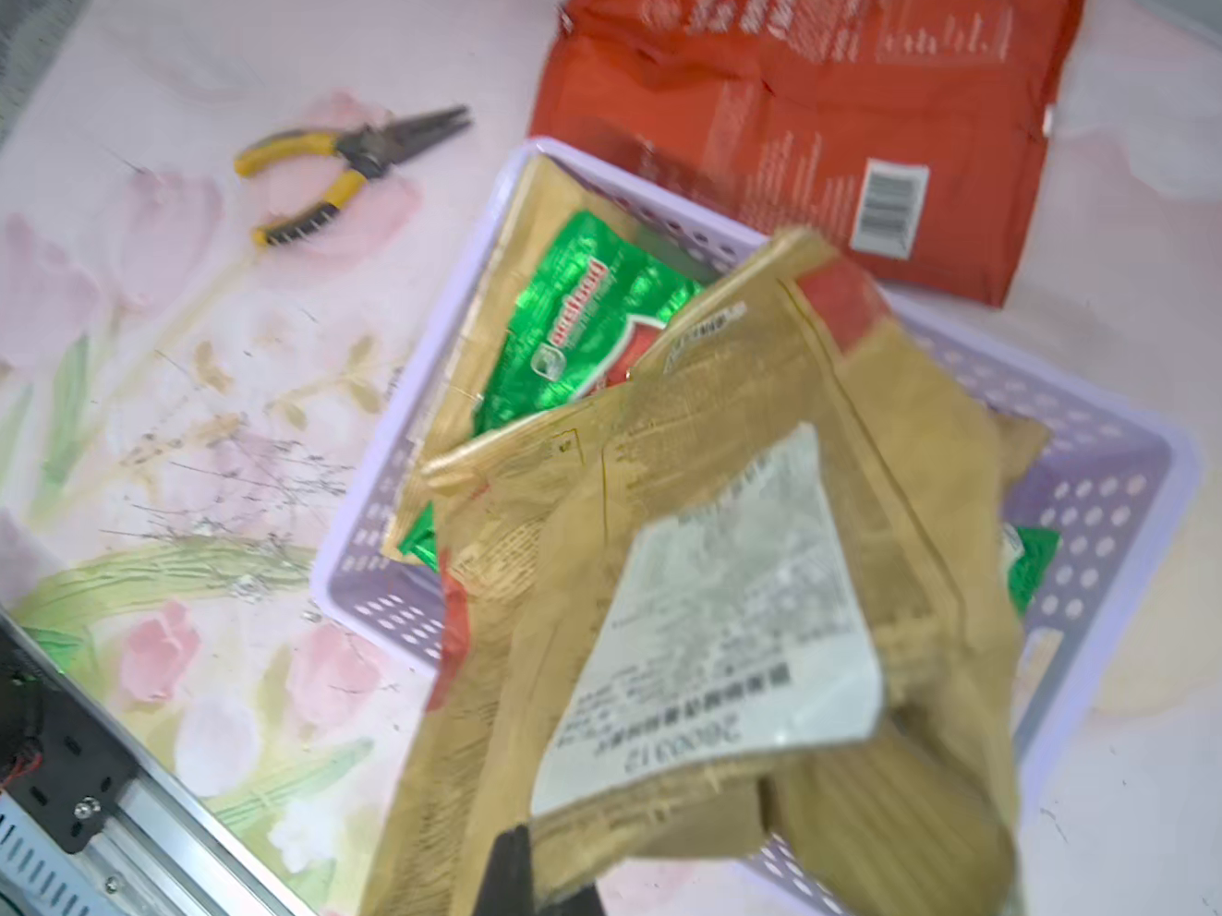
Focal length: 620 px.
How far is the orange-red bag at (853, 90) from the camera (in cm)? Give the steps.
Real span ≈ 27.5 cm
Edges: (562, 18), (1046, 138)
Span in the image = √((1046 − 562)² + (138 − 18)²) = 499 px
Depth = focal length × real span ÷ span in the image = 620 × 27.5 ÷ 499 = 34.2 cm
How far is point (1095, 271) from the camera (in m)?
0.347
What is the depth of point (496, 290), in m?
0.322
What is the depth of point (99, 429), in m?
0.438
